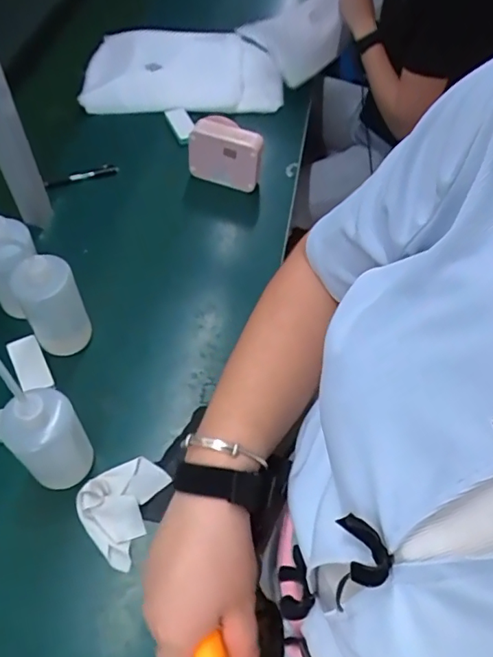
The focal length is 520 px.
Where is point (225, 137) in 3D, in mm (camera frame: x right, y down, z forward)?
(-34, -315, 852)

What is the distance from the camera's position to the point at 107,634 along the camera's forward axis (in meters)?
0.565

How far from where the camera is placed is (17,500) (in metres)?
0.640

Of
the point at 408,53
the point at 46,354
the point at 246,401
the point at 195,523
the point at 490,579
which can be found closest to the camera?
the point at 490,579

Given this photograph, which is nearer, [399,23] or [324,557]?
[324,557]

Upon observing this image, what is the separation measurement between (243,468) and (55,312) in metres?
0.405

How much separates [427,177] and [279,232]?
721 mm

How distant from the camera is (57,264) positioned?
2.078 ft

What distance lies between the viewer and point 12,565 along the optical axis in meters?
0.589

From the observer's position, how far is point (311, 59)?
1013 millimetres

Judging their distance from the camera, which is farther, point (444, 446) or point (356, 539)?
point (356, 539)

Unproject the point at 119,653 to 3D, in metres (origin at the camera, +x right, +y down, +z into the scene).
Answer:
(-0.138, 0.352, 0.559)

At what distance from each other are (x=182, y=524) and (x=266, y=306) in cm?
17.9

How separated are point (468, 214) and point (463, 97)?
8.4 centimetres

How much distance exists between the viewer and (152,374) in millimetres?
740

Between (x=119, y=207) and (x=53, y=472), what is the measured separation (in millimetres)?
565

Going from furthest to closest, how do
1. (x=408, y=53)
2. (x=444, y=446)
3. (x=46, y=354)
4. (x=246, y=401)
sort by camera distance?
(x=408, y=53), (x=46, y=354), (x=246, y=401), (x=444, y=446)

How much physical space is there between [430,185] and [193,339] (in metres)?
0.516

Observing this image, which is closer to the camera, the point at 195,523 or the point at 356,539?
the point at 356,539

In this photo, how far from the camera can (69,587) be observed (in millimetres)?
580

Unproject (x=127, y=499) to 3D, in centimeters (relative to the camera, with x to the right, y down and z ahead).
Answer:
(-14.3, 20.5, 62.0)

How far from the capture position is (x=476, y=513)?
22.6cm

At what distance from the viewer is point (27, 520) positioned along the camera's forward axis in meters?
0.624
